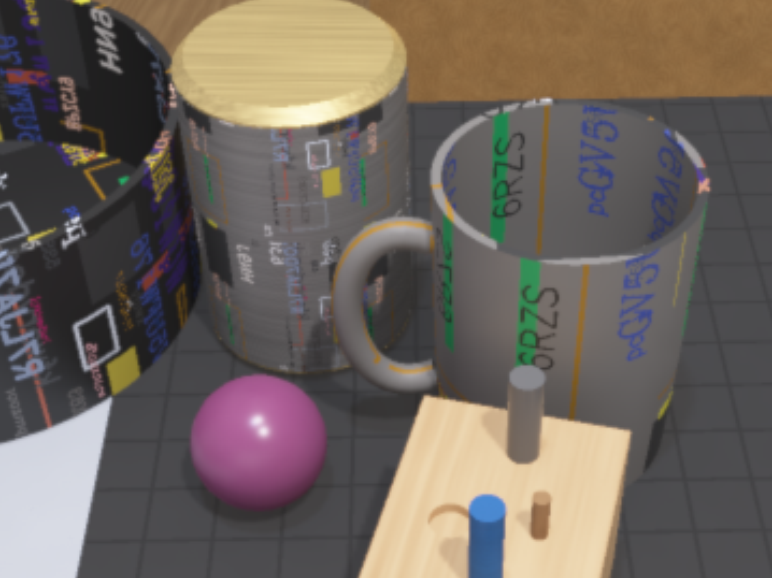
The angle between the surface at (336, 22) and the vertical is 90°.
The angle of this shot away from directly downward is 49°.
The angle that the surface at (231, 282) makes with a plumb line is 0°.
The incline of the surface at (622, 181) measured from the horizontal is 90°.
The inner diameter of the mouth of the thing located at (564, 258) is 0.074 m.
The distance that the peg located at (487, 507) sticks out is 0.030 m.
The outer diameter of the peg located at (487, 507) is 0.009 m.
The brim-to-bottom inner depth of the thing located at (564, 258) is 0.095 m.
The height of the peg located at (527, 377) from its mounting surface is 0.029 m.
